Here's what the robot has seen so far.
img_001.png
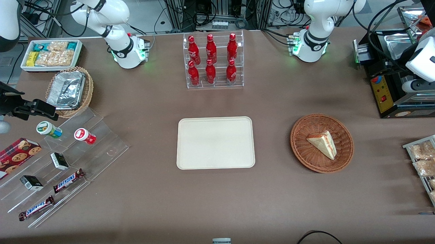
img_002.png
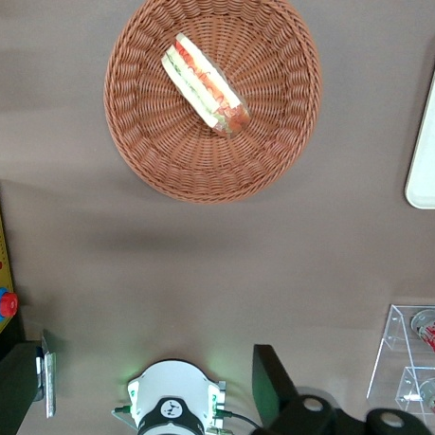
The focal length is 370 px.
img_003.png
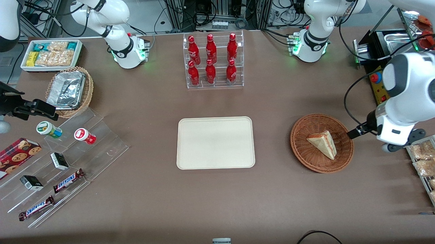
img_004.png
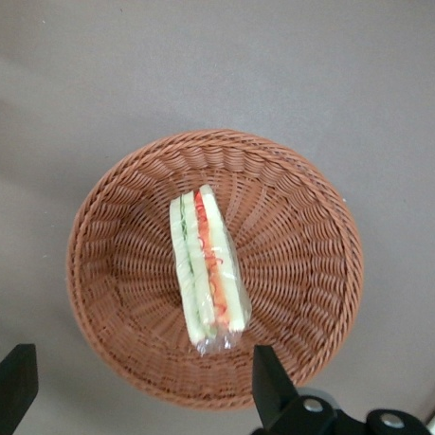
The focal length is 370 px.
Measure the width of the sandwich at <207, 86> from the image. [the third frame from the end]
roughly 5.1 cm
